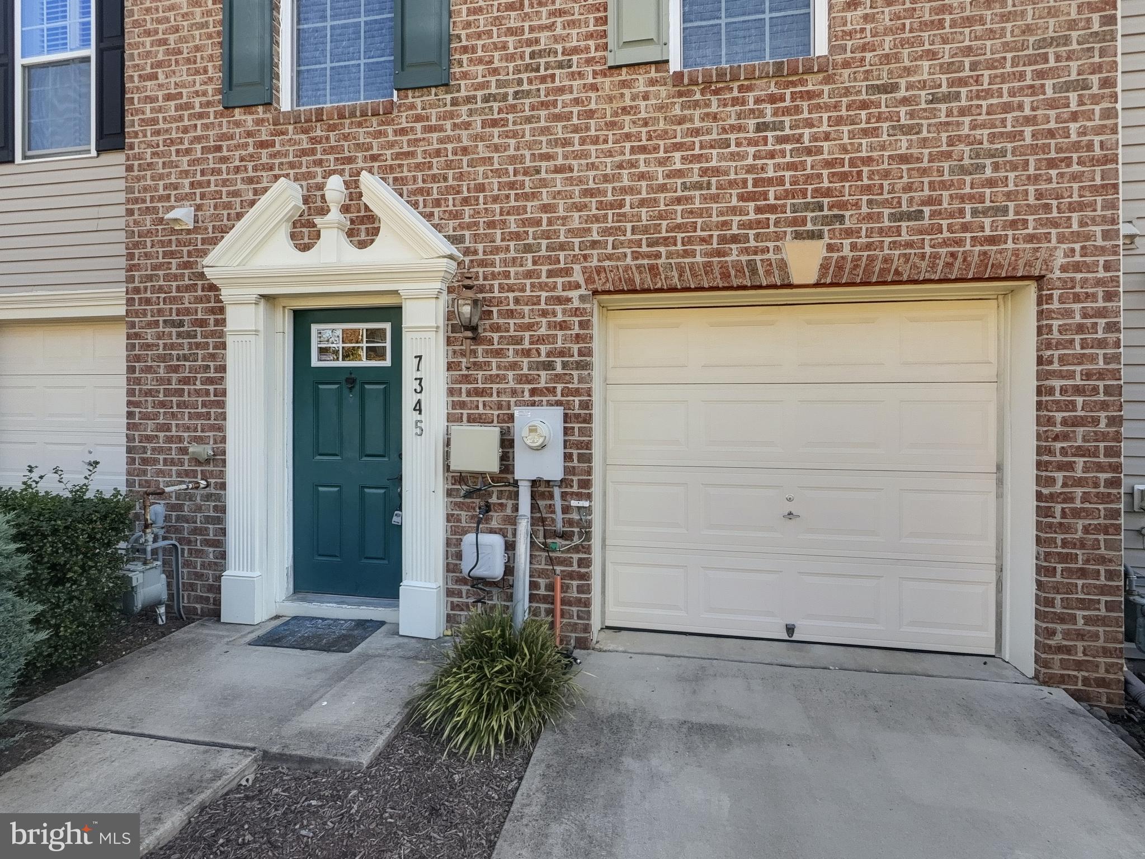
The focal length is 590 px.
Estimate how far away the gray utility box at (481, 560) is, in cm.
388.1
